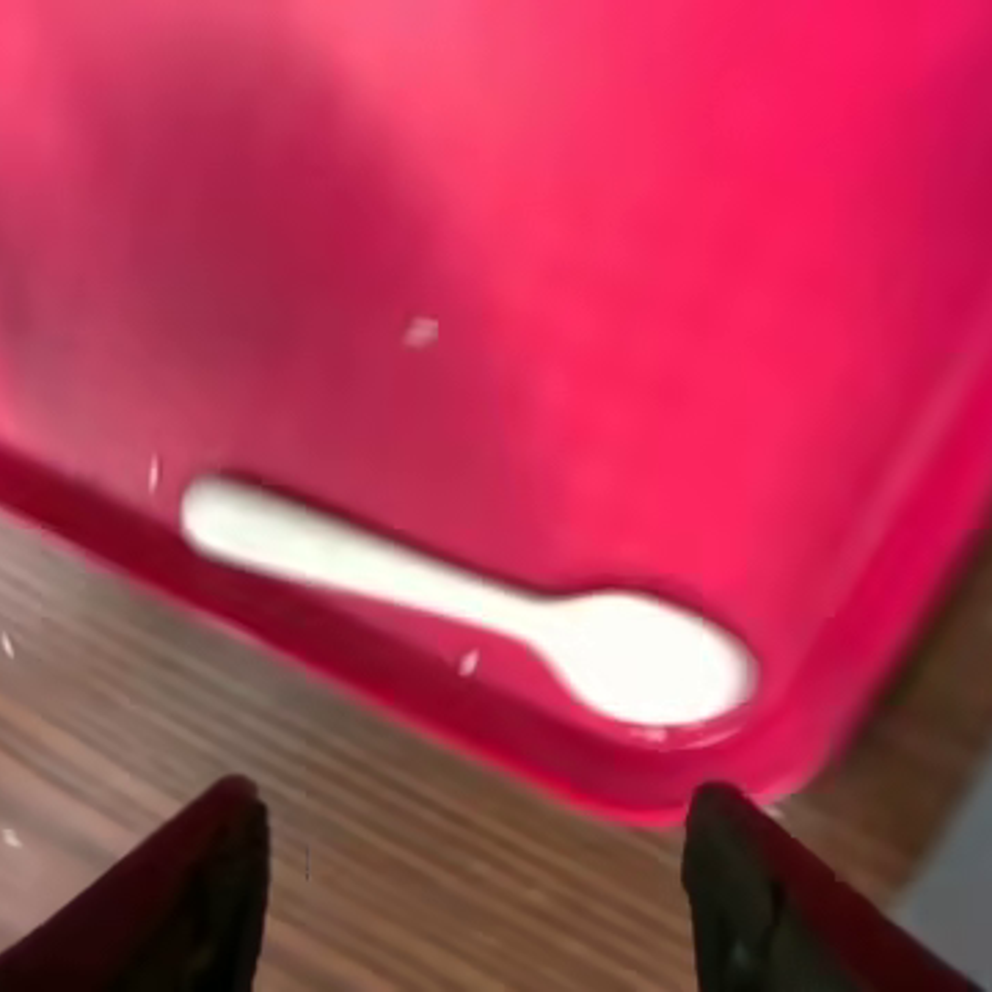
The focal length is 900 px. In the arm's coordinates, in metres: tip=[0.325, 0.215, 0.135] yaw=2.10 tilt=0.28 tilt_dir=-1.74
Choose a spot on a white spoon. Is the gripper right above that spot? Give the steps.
White spoon: pixel (483, 613)
Going straight down, the gripper lands at: (596, 499)
Offset right in the image ≈ -0.028 m
Offset up in the image ≈ -0.032 m
Image right, in the arm's axes = (cos(yaw), sin(yaw)) = (cos(2.10), sin(2.10)) = (-0.505, 0.863)
Image up, in the arm's axes = (-sin(yaw), cos(yaw)) = (-0.863, -0.505)
Move = offset right × image right + offset up × image up = -0.028 × (-0.505, 0.863) + (-0.032) × (-0.863, -0.505) = (0.042, -0.008) m
New position = tip + move = (0.325, 0.215) + (0.042, -0.008) = (0.367, 0.207) m
Distance to move = √(0.042² + (-0.008)²) = 0.043 m
Lined up (within 0.02 m)? 0.043 ≥ 0.02, so no
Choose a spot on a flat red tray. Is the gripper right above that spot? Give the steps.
Flat red tray: pixel (425, 249)
Going straight down, the gripper lands at: (596, 499)
Offset right in the image ≈ -0.044 m
Offset up in the image ≈ 0.061 m
Image right, in the arm's axes = (cos(yaw), sin(yaw)) = (cos(2.10), sin(2.10)) = (-0.505, 0.863)
Image up, in the arm's axes = (-sin(yaw), cos(yaw)) = (-0.863, -0.505)
Move = offset right × image right + offset up × image up = -0.044 × (-0.505, 0.863) + 0.061 × (-0.863, -0.505) = (-0.030, -0.069) m
New position = tip + move = (0.325, 0.215) + (-0.030, -0.069) = (0.295, 0.146) m
Distance to move = √((-0.030)² + (-0.069)²) = 0.075 m
Lined up (within 0.02 m)? 0.075 ≥ 0.02, so no
